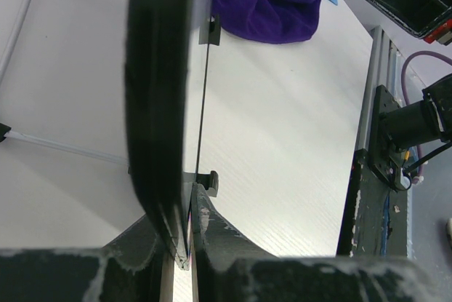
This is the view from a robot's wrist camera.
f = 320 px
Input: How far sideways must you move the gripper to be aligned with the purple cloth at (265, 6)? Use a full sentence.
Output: For the fingers to line up with the purple cloth, the hand should shift 102 mm right.
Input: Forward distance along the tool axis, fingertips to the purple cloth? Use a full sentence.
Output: In the gripper's forward direction, the gap from the tips to the purple cloth measures 302 mm.
